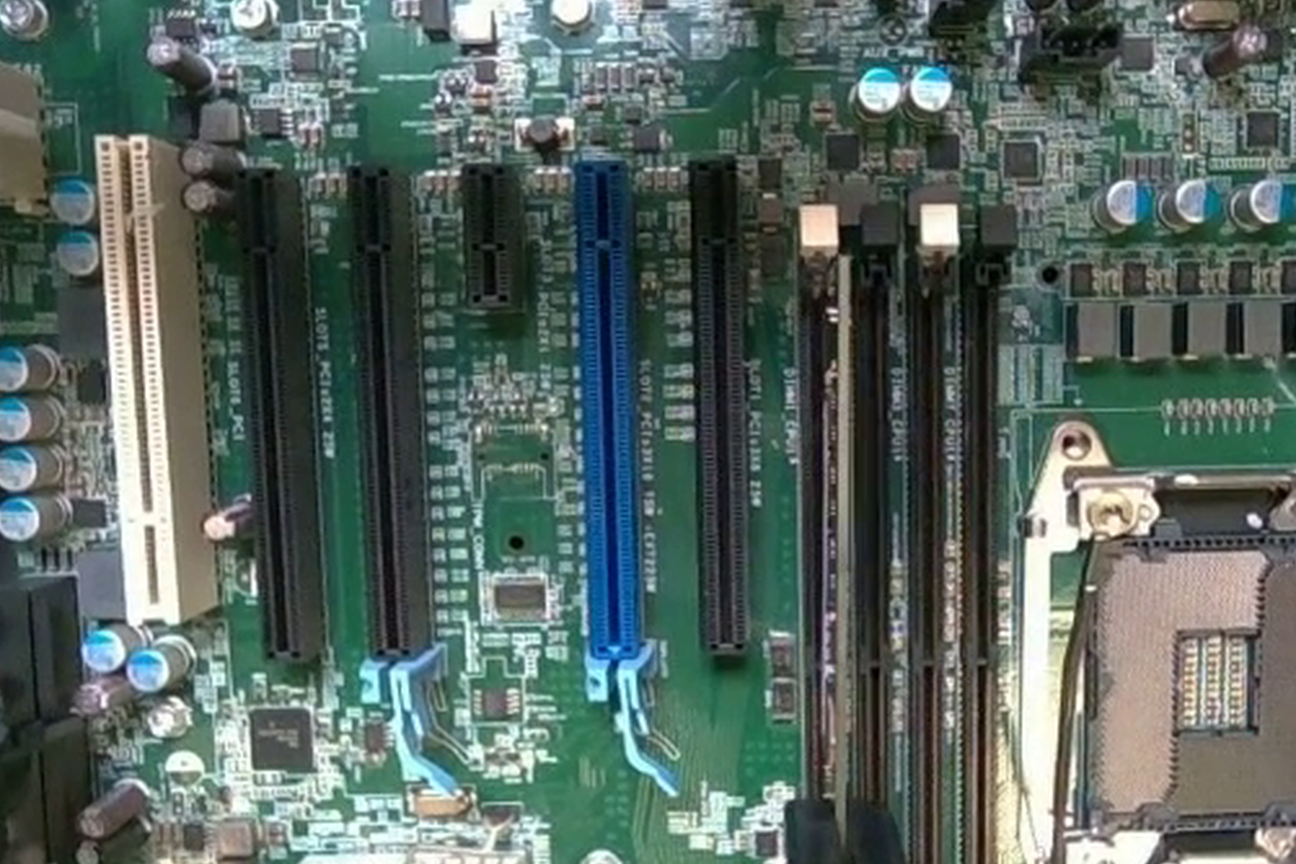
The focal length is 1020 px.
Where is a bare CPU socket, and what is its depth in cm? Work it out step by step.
Position in the image: (1214, 684)
Opposite edges: (1211, 827), (1219, 538)
Size in the image = √((1219 - 1211)² + (827 - 538)²) = 289 px
Actual size ≈ 5.8 cm
Distance = focal length × actual size / size in the image = 1020 × 5.8 / 289 = 20.5 cm
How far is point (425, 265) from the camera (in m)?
0.19
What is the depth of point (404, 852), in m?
0.20
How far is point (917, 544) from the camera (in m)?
0.20
